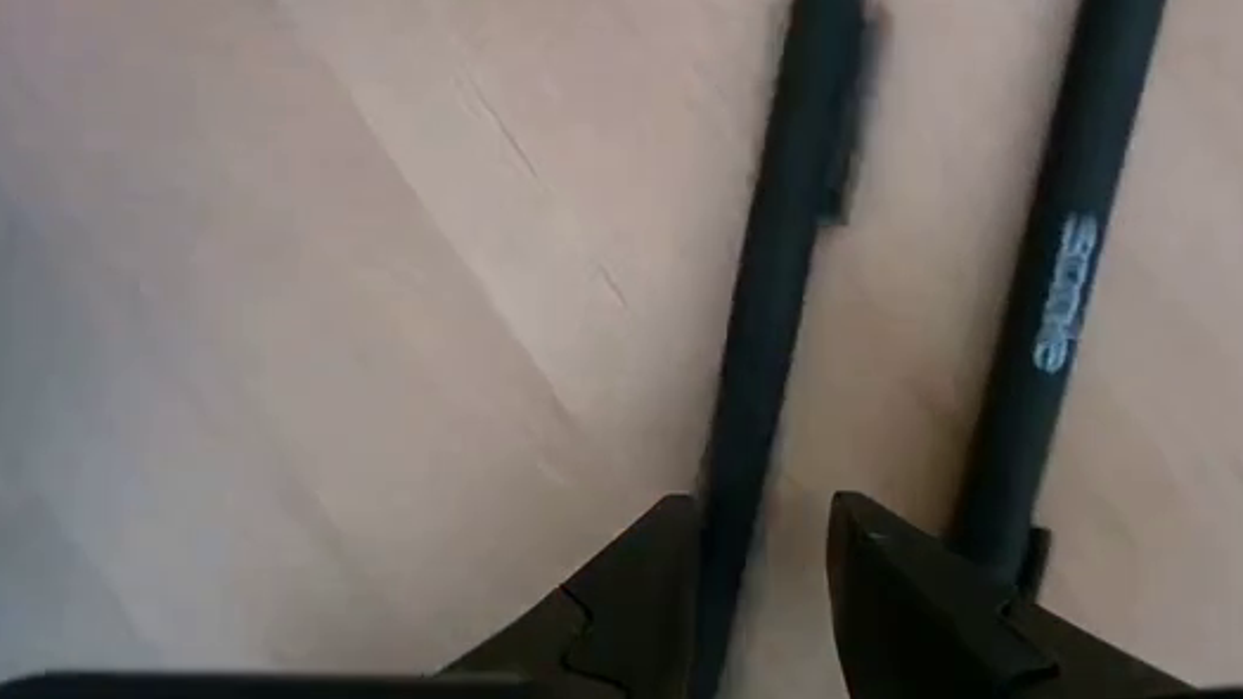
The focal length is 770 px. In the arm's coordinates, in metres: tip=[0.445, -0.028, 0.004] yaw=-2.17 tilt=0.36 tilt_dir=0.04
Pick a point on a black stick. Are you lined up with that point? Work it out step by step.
Black stick: pixel (765, 342)
Where the gripper would land: (770, 521)
Error right in the picture ≈ -0.001 m
Error up in the picture ≈ 0.026 m
Picture right, in the arm's axes = (cos(yaw), sin(yaw)) = (cos(-2.17), sin(-2.17)) = (-0.564, -0.826)
Picture up, in the arm's axes = (-sin(yaw), cos(yaw)) = (0.826, -0.564)
Move = error right × picture right + error up × picture up = -0.001 × (-0.564, -0.826) + 0.026 × (0.826, -0.564) = (0.022, -0.014) m
Target = tip + move = (0.445, -0.028) + (0.022, -0.014) = (0.467, -0.042) m
Distance to move = √(0.022² + (-0.014)²) = 0.026 m
Lined up (within 0.02 m)? 0.026 ≥ 0.02, so no
